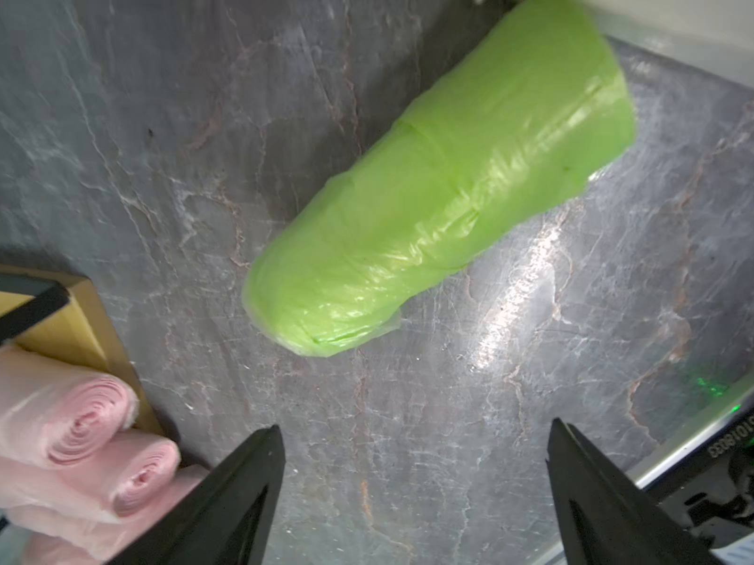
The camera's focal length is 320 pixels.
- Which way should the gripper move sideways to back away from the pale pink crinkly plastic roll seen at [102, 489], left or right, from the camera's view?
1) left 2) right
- 2
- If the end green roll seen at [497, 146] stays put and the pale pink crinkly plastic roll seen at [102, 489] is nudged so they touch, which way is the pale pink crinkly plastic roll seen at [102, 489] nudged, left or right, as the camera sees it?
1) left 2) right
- 2
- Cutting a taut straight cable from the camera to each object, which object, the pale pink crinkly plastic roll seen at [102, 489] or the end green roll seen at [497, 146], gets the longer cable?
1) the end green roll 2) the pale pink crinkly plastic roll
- 2
